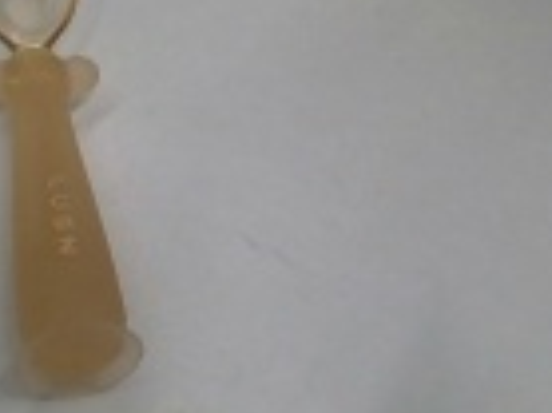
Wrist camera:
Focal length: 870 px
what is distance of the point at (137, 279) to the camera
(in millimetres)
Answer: 167 mm
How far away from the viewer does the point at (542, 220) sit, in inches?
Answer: 8.0 in
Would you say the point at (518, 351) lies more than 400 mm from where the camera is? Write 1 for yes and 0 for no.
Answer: 0
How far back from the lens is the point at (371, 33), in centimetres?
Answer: 23.9 cm
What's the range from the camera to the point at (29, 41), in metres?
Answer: 0.203 m
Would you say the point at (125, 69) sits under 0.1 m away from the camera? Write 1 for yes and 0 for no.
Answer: 0
